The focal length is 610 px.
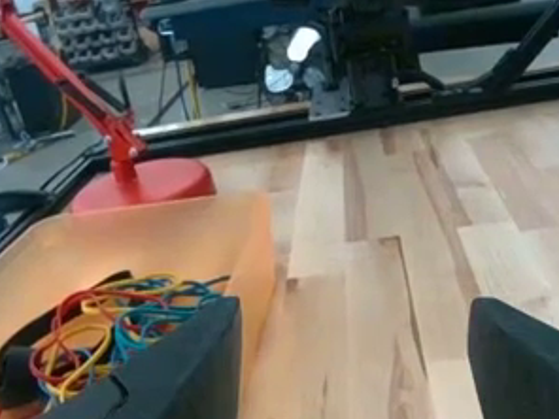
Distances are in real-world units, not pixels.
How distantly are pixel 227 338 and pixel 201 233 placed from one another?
305 mm

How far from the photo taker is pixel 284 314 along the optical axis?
33.1cm

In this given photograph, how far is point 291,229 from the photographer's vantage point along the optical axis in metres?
0.405

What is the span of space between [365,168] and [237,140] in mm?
177

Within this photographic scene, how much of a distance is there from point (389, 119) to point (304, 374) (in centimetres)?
31.4

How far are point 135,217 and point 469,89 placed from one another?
1.078 feet

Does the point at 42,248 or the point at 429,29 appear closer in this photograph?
the point at 42,248

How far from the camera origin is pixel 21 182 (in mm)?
2709

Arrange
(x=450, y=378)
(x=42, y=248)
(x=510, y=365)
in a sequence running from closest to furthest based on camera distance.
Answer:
1. (x=510, y=365)
2. (x=450, y=378)
3. (x=42, y=248)

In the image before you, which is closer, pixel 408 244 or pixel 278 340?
pixel 278 340

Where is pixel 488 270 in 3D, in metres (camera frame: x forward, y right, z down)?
(0.329, 0.114, 0.033)

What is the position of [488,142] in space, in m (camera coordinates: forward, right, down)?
(0.460, 0.159, -0.051)

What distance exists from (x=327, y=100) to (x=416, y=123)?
12.2 cm

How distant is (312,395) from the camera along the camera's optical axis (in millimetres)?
277

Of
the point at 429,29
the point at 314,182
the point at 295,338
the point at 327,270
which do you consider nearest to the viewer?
the point at 295,338

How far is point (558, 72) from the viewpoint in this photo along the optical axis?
22.22 inches

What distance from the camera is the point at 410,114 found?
1.759ft

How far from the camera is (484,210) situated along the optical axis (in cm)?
38.1

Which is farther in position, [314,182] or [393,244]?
[314,182]

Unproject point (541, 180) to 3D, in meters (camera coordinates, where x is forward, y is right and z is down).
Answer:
(0.397, 0.173, -0.019)

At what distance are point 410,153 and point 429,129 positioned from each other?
0.157ft

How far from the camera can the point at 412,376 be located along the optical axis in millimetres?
275

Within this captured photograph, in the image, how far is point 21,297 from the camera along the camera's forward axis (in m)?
0.393
